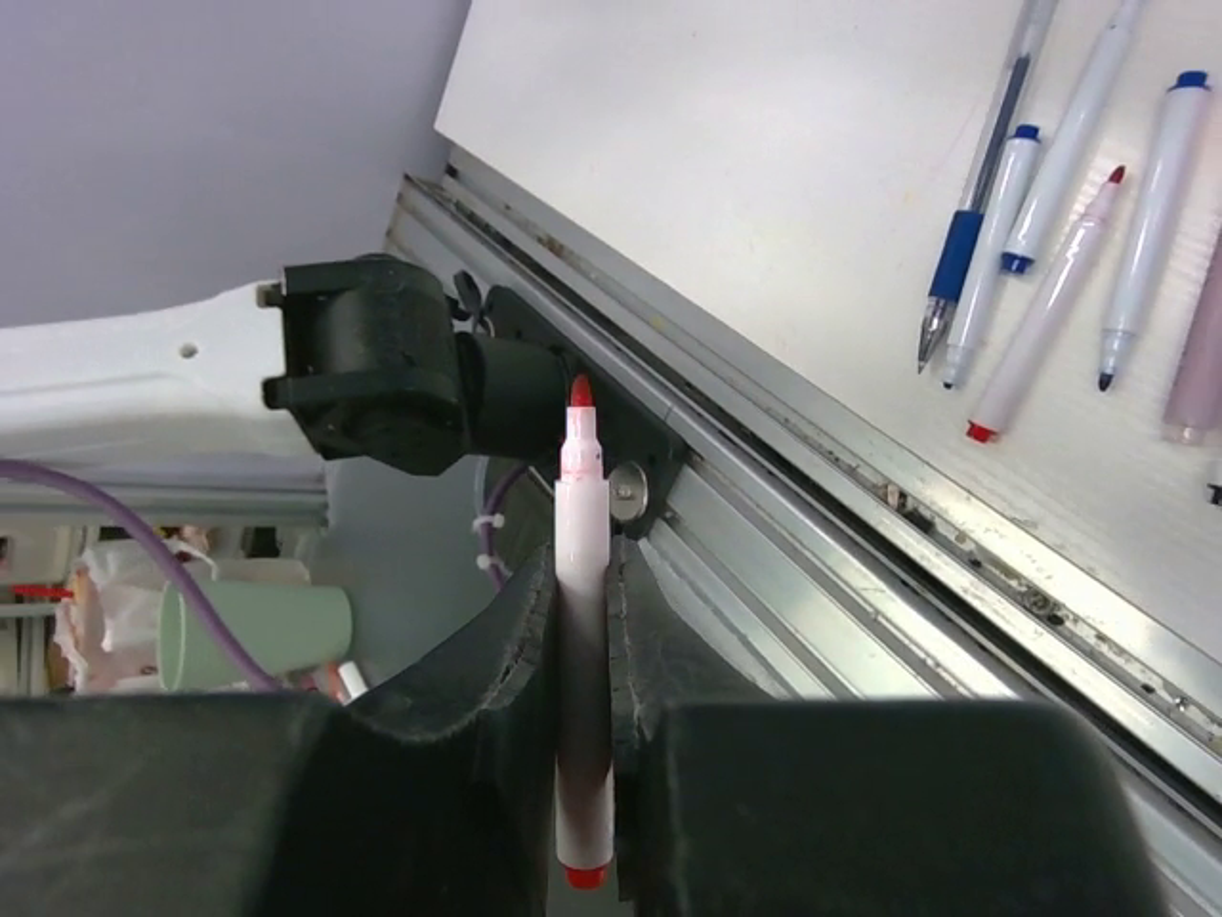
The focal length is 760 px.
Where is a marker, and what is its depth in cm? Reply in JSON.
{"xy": [1062, 285], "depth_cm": 22.6}
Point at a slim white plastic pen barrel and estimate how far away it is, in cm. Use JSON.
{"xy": [1041, 211], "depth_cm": 23.0}
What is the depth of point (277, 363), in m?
0.297
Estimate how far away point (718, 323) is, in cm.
34.2
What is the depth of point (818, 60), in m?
0.304
